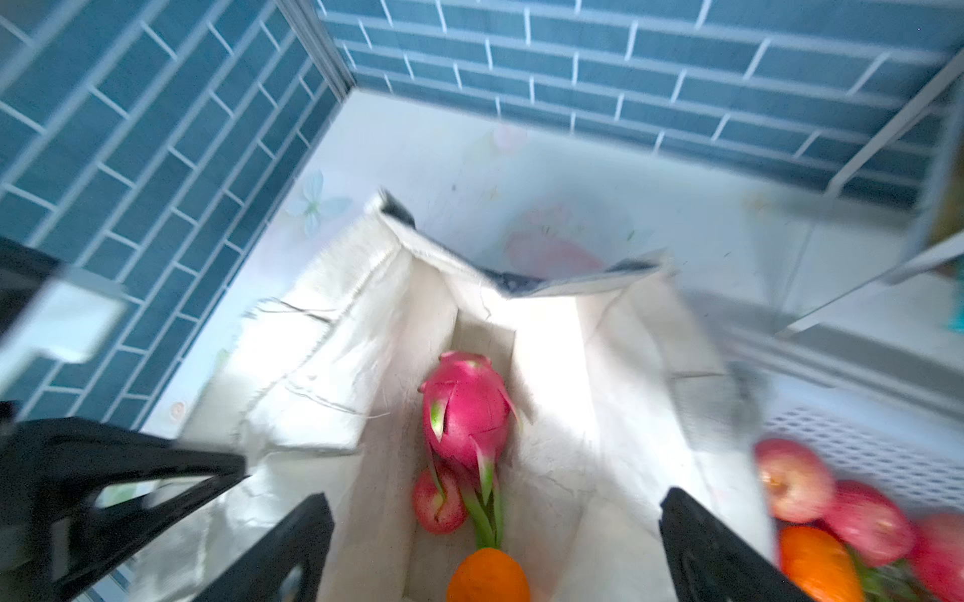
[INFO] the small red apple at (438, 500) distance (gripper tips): 25.0 cm
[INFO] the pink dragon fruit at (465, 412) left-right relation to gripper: Left
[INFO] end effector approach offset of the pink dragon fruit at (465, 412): 17.0 cm
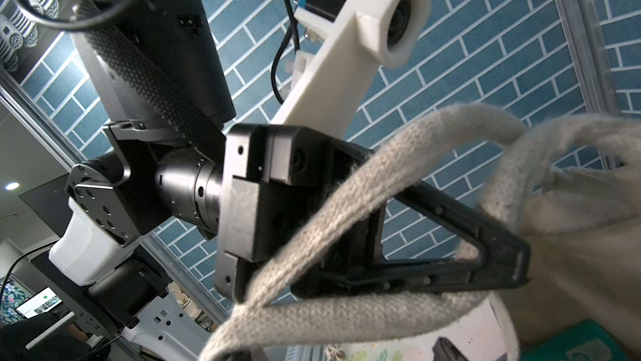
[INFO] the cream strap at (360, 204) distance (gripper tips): 5.4 cm
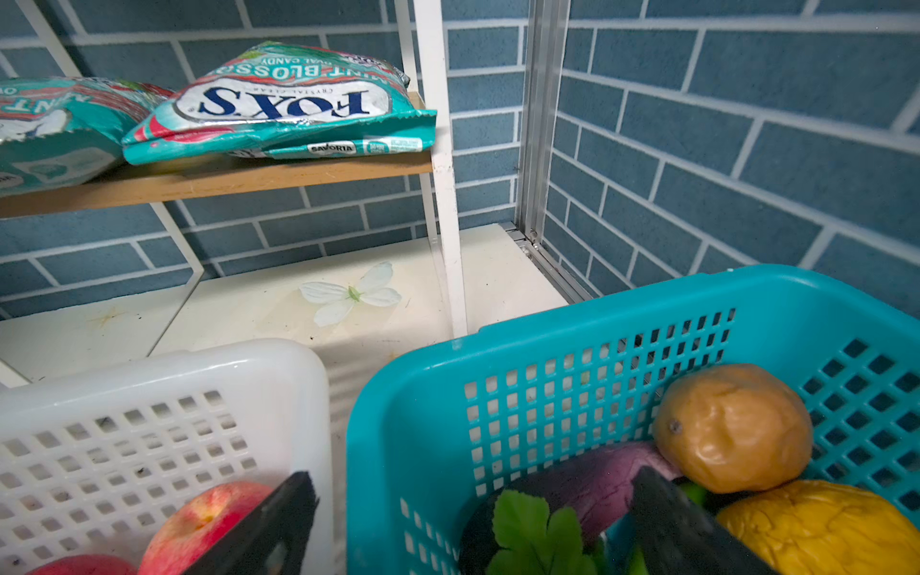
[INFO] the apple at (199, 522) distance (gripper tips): 13.0 cm
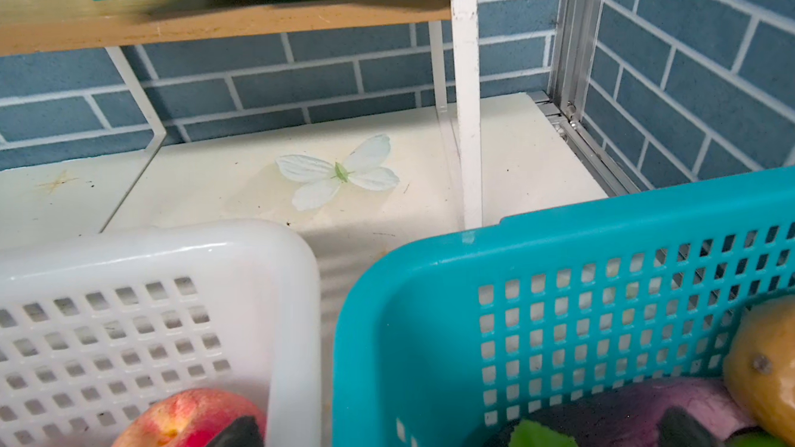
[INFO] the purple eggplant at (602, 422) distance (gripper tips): 11.4 cm
